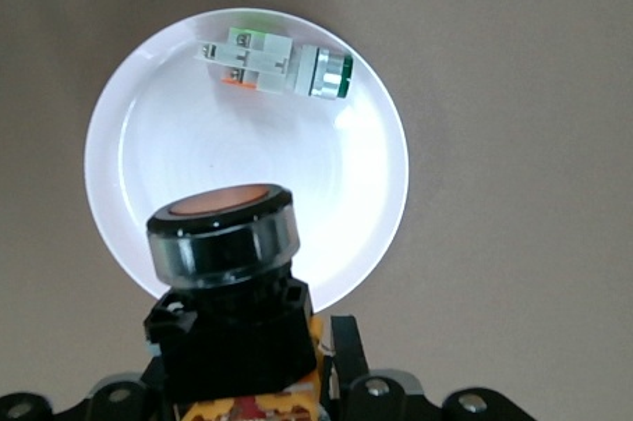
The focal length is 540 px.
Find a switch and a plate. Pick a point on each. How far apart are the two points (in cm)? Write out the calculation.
Switch: at (222, 278), depth ≈ 11.4 cm
Plate: at (138, 159), depth ≈ 32.3 cm
Offset across the image ≈ 8.3 cm
Depth offset = 32.3 − 11.4 = 20.9 cm
Straight-line distance = √(offset across the image² + depth offset²) = √(8.3² + 20.9²) = 22.5 cm
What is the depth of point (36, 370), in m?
0.344
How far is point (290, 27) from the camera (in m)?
0.293
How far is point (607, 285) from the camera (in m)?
0.332
